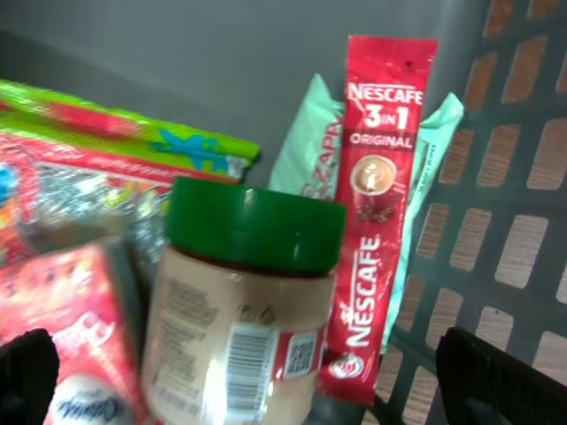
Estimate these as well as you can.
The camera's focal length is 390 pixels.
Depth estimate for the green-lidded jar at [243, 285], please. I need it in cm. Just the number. 11.7
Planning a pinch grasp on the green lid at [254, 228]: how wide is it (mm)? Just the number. 24
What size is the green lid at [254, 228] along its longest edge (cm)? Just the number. 6.1
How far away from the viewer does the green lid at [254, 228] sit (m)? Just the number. 0.118
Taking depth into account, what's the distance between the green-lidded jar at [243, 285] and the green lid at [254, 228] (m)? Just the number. 0.018
